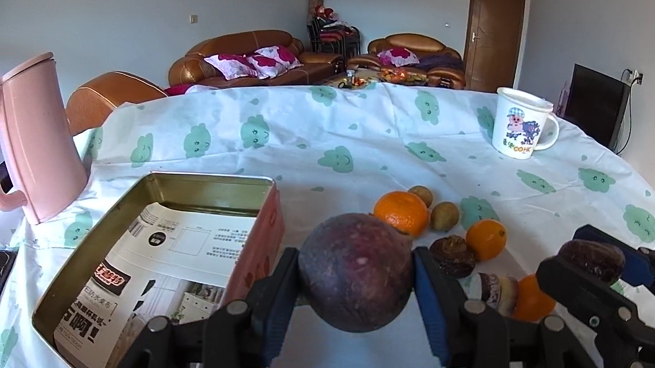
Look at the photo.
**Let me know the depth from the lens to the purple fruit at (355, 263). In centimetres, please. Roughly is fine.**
9 centimetres.

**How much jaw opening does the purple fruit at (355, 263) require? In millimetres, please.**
Somewhere near 43 millimetres.

